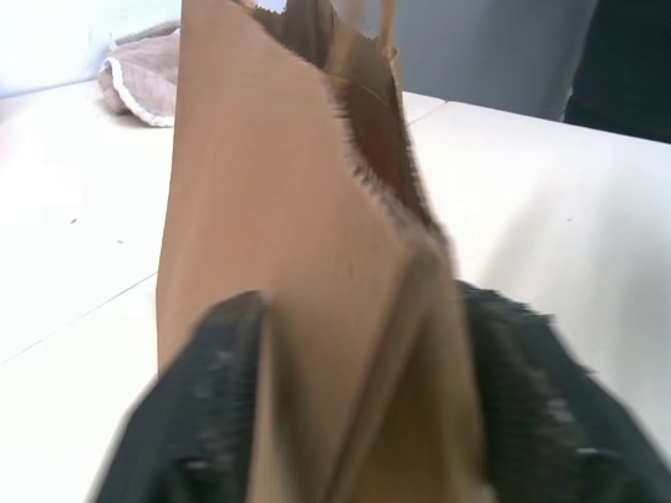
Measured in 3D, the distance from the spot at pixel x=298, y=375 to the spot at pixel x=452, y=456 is 26 millimetres.
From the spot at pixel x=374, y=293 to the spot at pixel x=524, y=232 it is 308 millimetres.
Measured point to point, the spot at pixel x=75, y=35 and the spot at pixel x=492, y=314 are 656 millimetres apart.
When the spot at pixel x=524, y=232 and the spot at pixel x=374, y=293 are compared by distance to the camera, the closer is the spot at pixel x=374, y=293.
